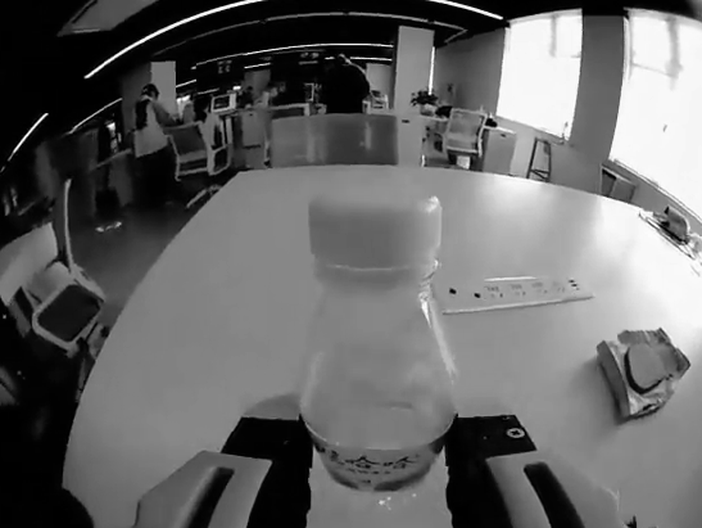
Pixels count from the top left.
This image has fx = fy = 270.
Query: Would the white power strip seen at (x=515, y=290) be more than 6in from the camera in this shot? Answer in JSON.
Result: {"estimate": true}
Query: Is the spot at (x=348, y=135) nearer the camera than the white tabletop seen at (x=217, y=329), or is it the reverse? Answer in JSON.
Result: {"estimate": "white tabletop seen at (x=217, y=329)"}
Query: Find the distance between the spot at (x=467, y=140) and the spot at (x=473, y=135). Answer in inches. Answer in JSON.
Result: {"estimate_in": 4.1}
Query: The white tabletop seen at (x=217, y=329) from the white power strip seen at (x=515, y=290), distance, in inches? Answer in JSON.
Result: {"estimate_in": 15.3}
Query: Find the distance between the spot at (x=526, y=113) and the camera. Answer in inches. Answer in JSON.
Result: {"estimate_in": 106.4}
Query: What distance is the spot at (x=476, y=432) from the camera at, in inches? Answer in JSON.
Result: {"estimate_in": 2.6}
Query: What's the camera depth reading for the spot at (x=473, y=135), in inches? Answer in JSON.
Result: {"estimate_in": 105.5}
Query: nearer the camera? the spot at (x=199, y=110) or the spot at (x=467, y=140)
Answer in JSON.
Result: {"estimate": "spot at (x=199, y=110)"}
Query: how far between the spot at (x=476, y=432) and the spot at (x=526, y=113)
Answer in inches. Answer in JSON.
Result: {"estimate_in": 161.6}
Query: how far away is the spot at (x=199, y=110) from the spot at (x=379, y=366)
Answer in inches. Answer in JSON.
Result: {"estimate_in": 120.1}
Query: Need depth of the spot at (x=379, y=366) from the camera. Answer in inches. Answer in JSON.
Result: {"estimate_in": 2.6}
